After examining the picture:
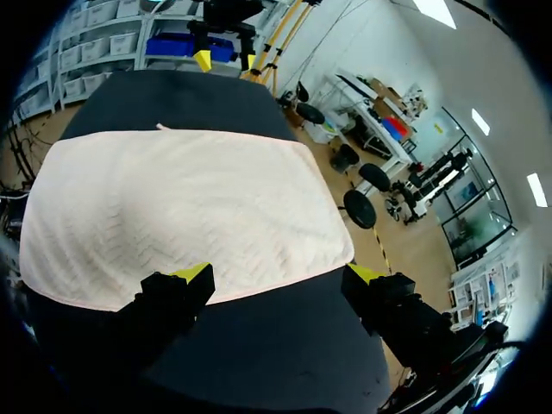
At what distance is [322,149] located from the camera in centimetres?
206.1

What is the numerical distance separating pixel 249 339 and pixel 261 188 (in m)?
0.27

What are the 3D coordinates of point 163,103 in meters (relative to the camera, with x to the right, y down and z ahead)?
(-0.312, -0.270, 0.354)

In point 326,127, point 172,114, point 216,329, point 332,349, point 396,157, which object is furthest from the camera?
point 326,127

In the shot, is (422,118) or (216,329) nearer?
(216,329)

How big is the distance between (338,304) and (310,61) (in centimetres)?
260.4

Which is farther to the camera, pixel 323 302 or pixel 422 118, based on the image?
pixel 422 118

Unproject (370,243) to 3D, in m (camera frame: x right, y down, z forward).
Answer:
(0.883, 0.376, 1.601)

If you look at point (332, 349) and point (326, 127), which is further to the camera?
point (326, 127)

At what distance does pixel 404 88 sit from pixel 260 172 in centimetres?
381.8

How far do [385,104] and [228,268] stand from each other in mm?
3057

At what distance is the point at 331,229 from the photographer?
1.228 feet

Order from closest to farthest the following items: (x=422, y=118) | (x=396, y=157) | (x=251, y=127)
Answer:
(x=251, y=127) → (x=396, y=157) → (x=422, y=118)

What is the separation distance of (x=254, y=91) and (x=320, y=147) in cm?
163.3

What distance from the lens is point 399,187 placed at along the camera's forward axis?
2262 millimetres

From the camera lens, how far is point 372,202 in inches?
79.86

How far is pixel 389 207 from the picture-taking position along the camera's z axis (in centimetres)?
215.9

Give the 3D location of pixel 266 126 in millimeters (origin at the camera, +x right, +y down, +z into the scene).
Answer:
(-38, -222, 478)

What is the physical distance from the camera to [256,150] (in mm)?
405

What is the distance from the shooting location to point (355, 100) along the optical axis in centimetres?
163.8

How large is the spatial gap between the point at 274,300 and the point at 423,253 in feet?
9.58

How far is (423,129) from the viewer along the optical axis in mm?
3341

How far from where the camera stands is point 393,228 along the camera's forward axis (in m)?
1.96
